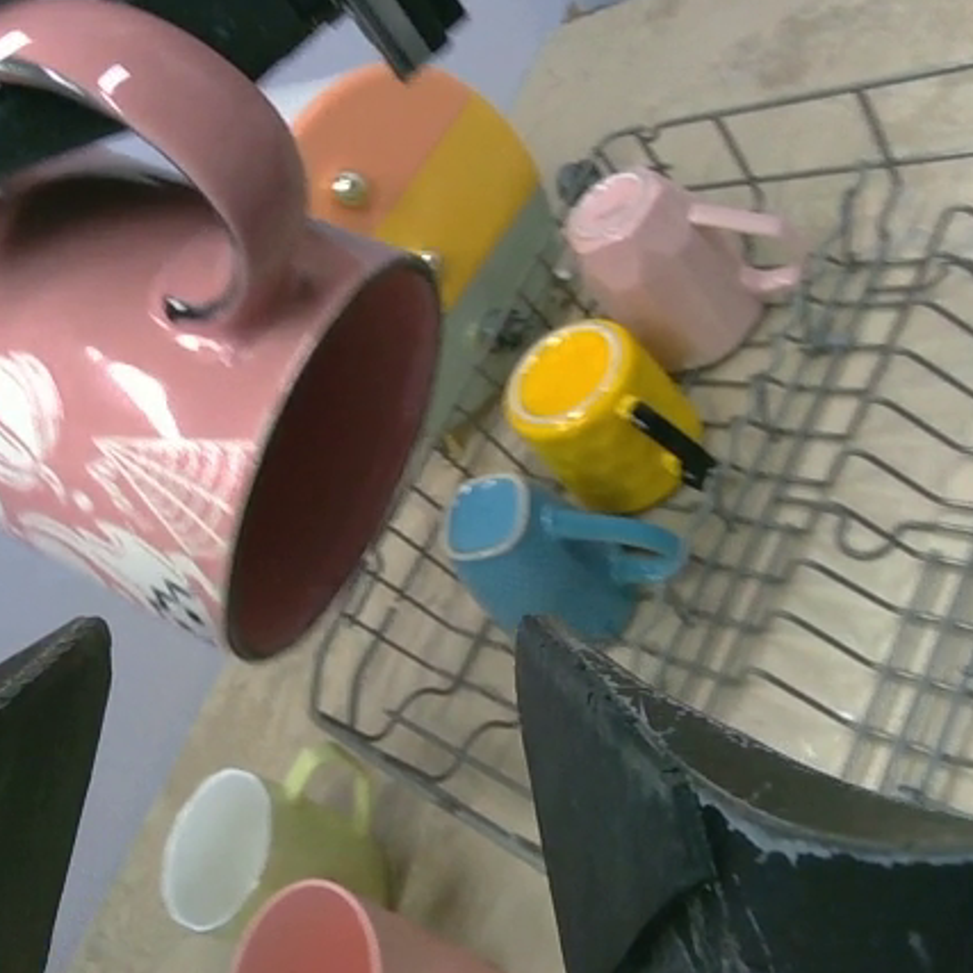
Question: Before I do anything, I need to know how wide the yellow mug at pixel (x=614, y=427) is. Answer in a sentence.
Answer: In reality, the yellow mug at pixel (x=614, y=427) is 8.1 centimeters wide.

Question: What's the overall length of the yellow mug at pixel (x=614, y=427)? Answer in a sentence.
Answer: A ruler laid along the yellow mug at pixel (x=614, y=427) would read about 11.8 centimeters.

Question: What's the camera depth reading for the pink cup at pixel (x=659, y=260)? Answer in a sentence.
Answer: The range from the camera to the pink cup at pixel (x=659, y=260) is 49.4 centimeters.

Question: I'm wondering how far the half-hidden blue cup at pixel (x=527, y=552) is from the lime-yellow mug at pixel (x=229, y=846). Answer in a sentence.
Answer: A string stretched from the lime-yellow mug at pixel (x=229, y=846) to the half-hidden blue cup at pixel (x=527, y=552) would measure 24.1 centimeters.

